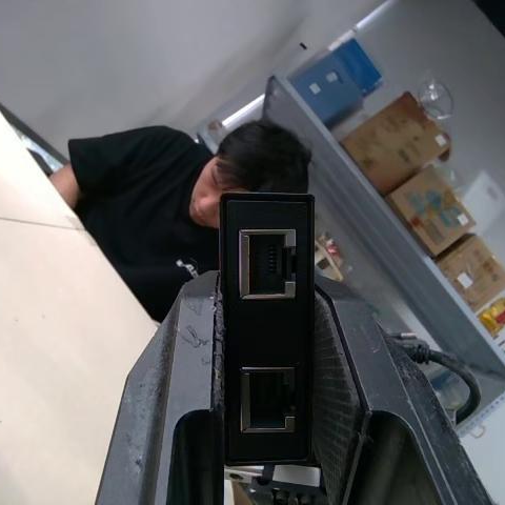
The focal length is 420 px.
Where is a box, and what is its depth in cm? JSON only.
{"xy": [267, 327], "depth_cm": 8.3}
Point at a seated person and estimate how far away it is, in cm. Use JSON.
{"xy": [147, 201], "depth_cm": 87.7}
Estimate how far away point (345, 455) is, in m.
0.065
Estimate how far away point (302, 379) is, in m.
0.082
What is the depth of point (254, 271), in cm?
8.5
